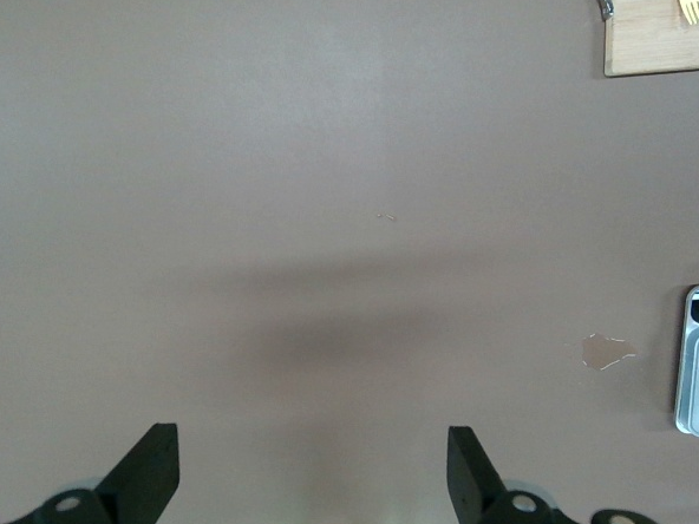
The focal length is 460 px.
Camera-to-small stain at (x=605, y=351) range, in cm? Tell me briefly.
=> Around 59.5 centimeters.
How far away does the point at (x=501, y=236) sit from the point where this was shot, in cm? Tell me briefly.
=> It's roughly 56.1 centimeters from the lens.
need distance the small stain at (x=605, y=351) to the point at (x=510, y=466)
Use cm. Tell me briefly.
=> Somewhere around 20.3 centimeters.
